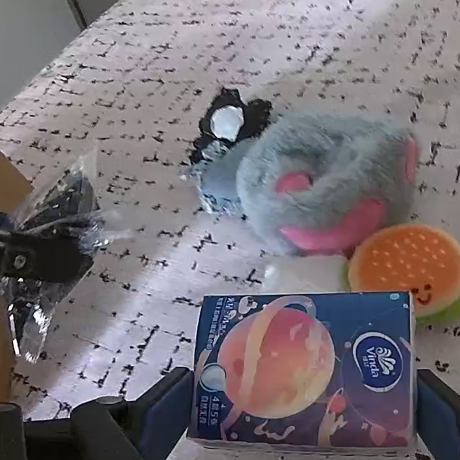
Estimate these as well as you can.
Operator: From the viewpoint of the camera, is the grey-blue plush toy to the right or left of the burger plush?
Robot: left
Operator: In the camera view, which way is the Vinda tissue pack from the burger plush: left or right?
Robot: left
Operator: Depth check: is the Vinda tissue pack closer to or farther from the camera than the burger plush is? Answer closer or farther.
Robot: closer
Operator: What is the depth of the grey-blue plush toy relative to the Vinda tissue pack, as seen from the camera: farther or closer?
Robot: farther
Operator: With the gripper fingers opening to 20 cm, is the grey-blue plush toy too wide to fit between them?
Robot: nope
